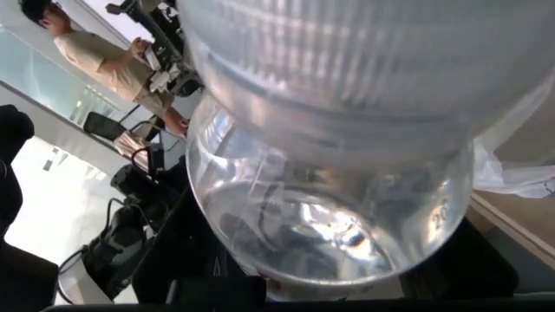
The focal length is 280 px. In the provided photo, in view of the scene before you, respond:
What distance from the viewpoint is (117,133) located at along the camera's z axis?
8.692 ft

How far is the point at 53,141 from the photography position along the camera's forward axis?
2343 millimetres

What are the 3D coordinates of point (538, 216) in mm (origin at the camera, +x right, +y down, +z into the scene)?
(424, 99, 452)

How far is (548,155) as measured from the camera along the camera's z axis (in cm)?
48.4

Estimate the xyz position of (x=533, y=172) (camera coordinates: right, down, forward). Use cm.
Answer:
(42.5, 2.9, 46.0)

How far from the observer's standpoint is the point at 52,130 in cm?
232.3

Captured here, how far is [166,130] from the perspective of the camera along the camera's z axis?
324.8 centimetres

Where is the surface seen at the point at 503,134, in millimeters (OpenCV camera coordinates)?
(397, -36, 487)

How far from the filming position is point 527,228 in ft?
1.474

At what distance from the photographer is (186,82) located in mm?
1610

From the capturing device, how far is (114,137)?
258.9 cm

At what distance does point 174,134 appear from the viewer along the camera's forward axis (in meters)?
3.300
